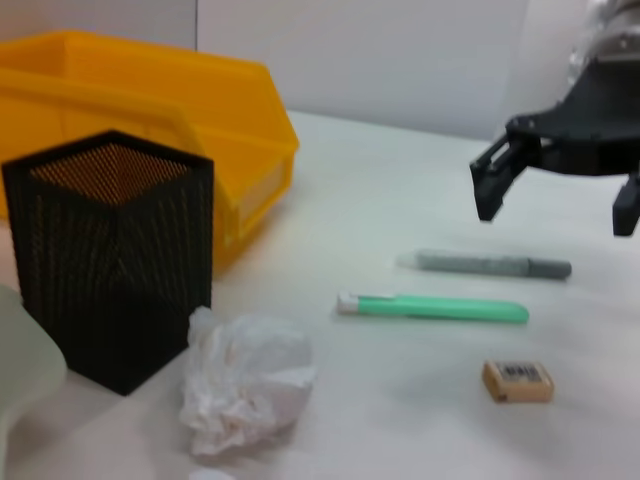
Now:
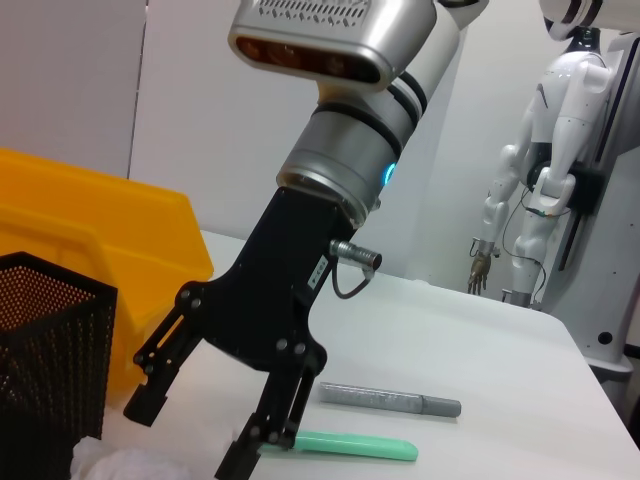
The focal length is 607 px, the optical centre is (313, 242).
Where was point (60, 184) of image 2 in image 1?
[135, 62]
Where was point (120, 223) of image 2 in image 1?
[200, 99]
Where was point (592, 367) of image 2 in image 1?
out of view
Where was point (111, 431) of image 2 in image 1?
[218, 303]
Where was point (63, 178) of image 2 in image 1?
[137, 55]
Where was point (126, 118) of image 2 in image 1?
out of view
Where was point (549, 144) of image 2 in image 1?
out of view
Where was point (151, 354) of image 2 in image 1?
moved
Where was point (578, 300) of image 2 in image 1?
out of view
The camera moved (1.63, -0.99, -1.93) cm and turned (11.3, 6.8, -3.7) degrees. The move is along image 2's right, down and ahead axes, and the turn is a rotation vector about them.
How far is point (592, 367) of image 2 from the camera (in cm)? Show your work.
Match in image 1: out of view, so can't triangulate
Depth ~ 197.8 cm
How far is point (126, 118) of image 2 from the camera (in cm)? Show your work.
Match in image 1: out of view, so can't triangulate
Depth ~ 79.4 cm
